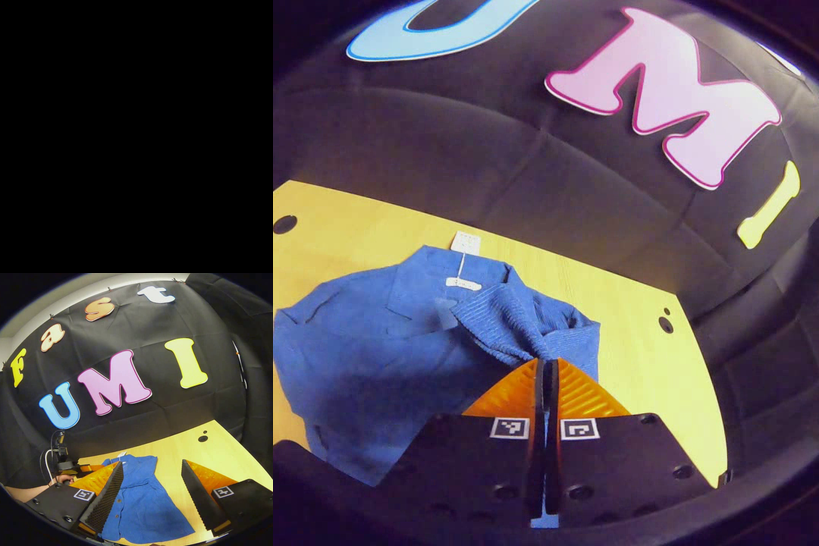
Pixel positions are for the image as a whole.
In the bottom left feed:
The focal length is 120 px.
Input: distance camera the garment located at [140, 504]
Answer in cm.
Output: Approximately 31.5 cm.
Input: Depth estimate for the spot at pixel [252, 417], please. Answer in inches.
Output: 20.8 in or so.
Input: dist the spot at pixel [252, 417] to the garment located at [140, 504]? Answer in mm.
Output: My estimate is 864 mm.
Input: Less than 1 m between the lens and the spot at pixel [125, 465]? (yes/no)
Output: yes
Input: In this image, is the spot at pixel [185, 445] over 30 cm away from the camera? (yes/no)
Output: yes
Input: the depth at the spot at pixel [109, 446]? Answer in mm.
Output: 832 mm from the camera.
